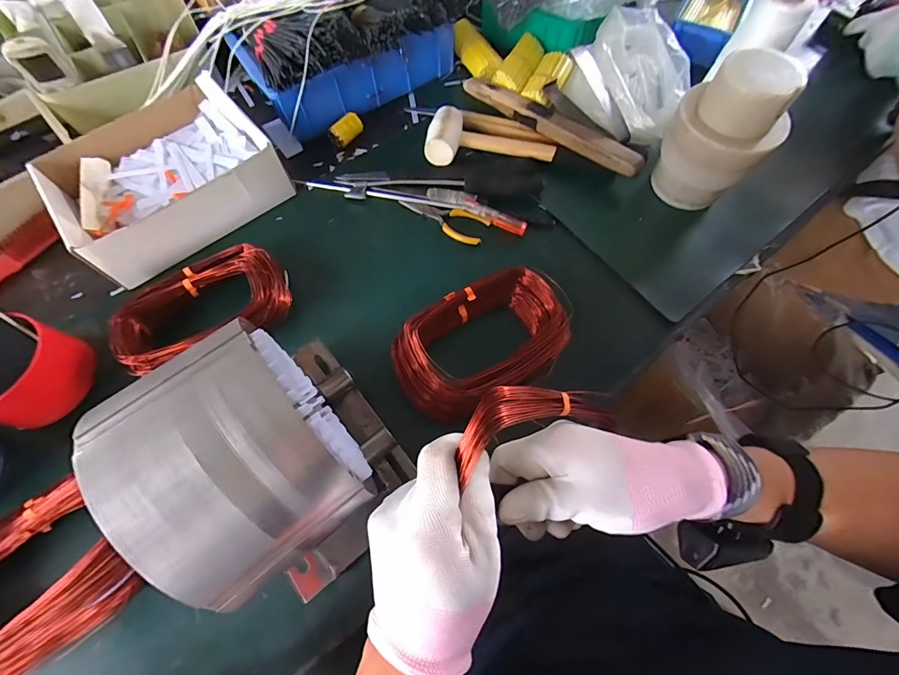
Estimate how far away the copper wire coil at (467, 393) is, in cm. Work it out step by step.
Endpoints: (400, 386), (558, 296)
Physical size ≈ 19.6 cm
Size in the image = sqrt((558 - 400)^2 + (386 - 296)^2) = 182 px
Focal length ≈ 390 px
Depth = focal length * physical size / size in the image = 390 * 19.6 / 182 = 42.0 cm
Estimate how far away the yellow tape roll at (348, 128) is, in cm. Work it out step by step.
Endpoints: (332, 141), (360, 118)
Physical size ≈ 5.2 cm
Size in the image = sqrt((360 - 332)^2 + (141 - 118)^2) = 36 px
Depth = focal length * physical size / size in the image = 390 * 5.2 / 36 = 56.3 cm
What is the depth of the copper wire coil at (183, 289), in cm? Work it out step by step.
Endpoints: (110, 341), (287, 273)
Physical size ≈ 21.0 cm
Size in the image = sqrt((287 - 110)^2 + (341 - 273)^2) = 190 px
Depth = focal length * physical size / size in the image = 390 * 21.0 / 190 = 43.1 cm
